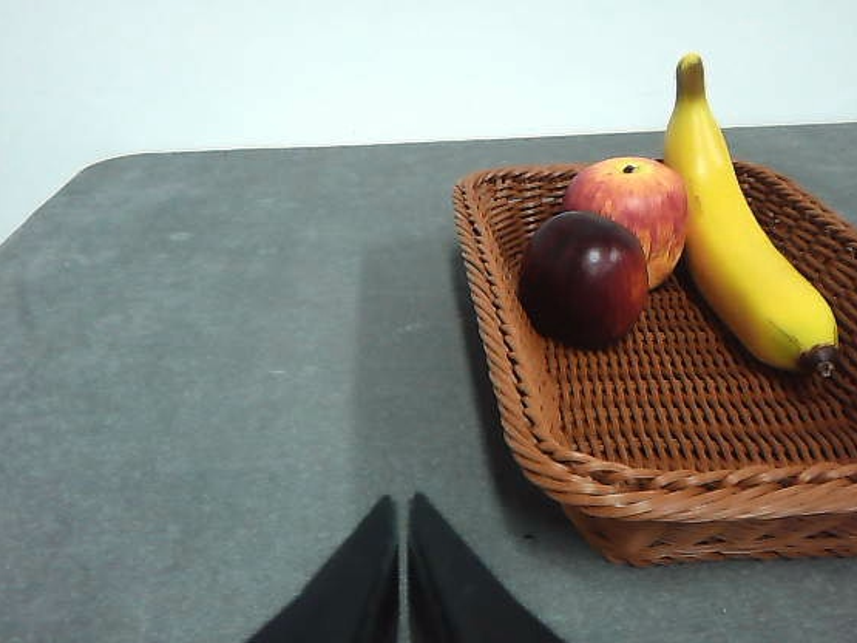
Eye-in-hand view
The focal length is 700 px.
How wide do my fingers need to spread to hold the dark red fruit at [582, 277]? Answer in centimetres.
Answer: about 6.0 cm
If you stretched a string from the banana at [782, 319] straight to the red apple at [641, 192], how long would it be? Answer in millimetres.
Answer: about 97 mm
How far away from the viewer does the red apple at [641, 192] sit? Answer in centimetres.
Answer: about 36.5 cm
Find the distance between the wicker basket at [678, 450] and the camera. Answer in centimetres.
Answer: about 29.4 cm
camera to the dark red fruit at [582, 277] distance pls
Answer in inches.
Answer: about 13.0 in
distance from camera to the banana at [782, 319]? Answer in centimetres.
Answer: about 31.2 cm
